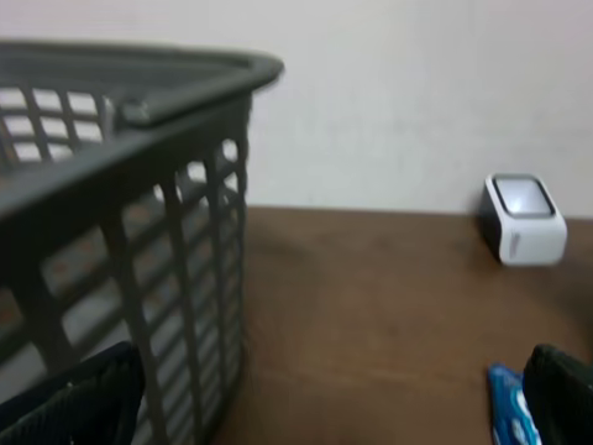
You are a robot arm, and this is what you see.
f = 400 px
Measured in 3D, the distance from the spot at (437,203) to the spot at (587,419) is 61.2 centimeters.
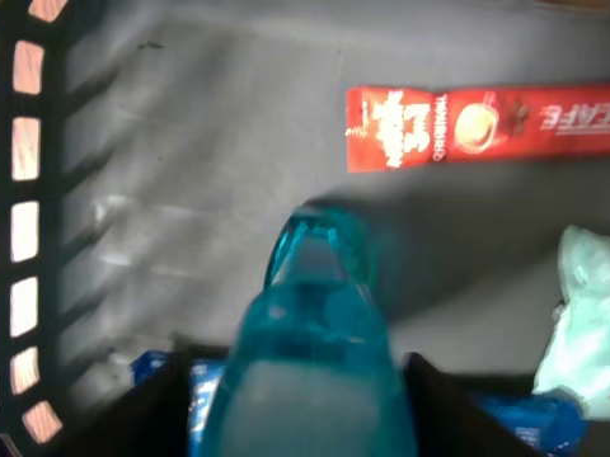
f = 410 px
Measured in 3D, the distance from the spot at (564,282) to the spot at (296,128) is 13.3 centimeters.
